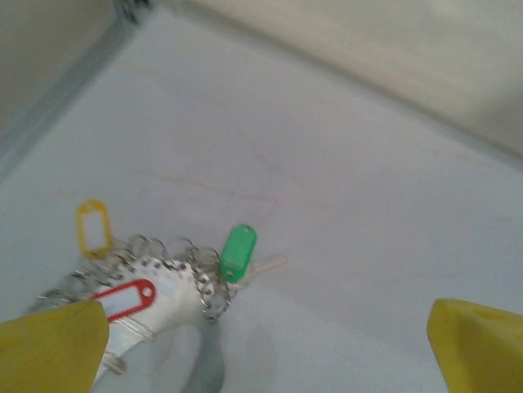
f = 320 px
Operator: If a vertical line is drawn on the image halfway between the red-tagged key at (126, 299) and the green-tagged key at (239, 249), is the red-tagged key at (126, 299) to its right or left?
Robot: left
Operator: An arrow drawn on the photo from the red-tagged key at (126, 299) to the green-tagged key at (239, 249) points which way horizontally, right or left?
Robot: right
